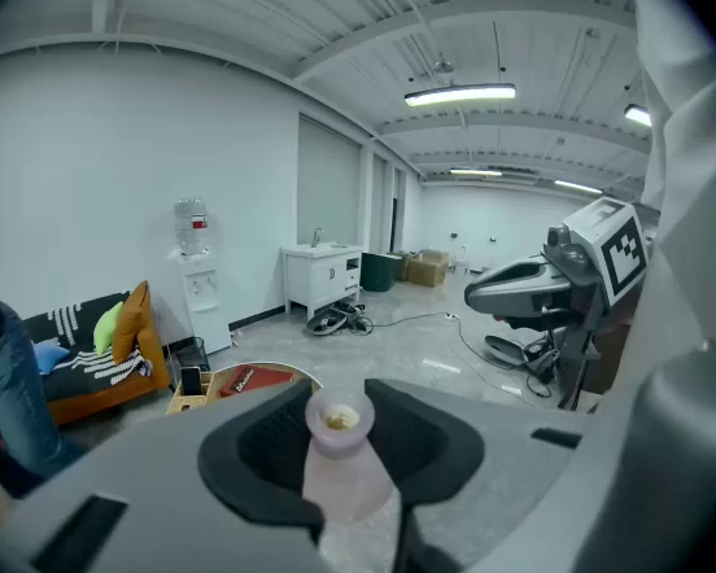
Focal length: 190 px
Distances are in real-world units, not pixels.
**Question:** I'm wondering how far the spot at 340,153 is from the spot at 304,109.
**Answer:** Best guess: 3.3 feet.

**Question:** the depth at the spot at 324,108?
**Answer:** 7.2 feet or so.

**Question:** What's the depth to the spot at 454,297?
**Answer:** Somewhere near 11.1 feet.

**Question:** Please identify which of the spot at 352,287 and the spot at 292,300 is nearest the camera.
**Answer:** The spot at 292,300, it seems.

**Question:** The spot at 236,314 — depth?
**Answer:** The camera is 6.0 feet from the spot at 236,314.

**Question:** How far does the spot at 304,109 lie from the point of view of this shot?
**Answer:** That's 6.3 feet.

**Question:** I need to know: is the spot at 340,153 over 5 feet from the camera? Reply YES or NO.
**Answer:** YES

